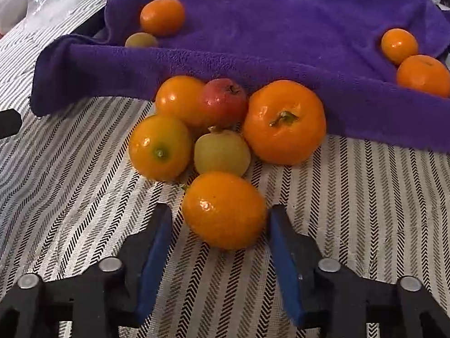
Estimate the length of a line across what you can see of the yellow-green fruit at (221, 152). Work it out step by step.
True size: about 2.7 cm
Endpoints: (193, 151), (250, 154)
Size in pixels = sqrt((250 - 193)^2 + (154 - 151)^2) = 57 px
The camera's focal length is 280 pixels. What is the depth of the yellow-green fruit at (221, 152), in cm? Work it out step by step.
Distance = focal length * true size / size in pixels = 280 * 2.7 / 57 = 13.3 cm
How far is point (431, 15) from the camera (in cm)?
20.8
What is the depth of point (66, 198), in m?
0.141
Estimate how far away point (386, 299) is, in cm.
6.2
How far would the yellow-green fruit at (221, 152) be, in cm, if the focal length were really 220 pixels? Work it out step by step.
Distance = focal length * true size / size in pixels = 220 * 2.7 / 57 = 10.4 cm
